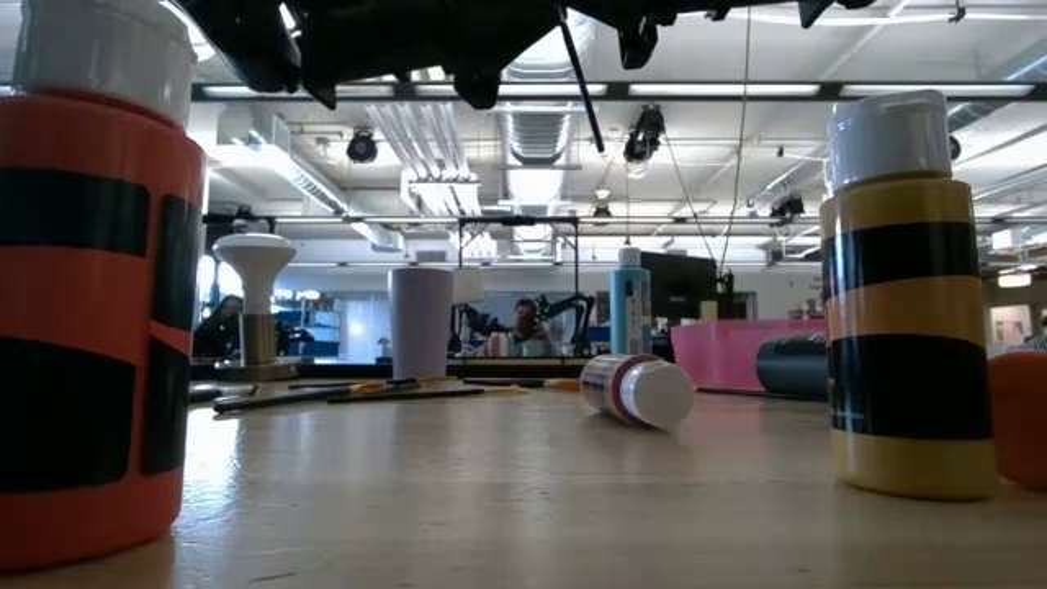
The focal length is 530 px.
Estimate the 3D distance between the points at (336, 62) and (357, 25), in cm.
3.5
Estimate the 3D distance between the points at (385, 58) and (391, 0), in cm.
4.1
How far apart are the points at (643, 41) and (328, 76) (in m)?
0.274
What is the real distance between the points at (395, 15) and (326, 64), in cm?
7.1
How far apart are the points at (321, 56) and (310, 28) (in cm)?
2.1
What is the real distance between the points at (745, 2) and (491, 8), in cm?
19.6
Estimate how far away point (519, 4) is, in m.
0.392
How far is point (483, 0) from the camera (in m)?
0.396
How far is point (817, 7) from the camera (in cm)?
39.8
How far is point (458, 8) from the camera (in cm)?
38.8
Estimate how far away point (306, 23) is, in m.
0.422
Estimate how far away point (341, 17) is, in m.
0.414
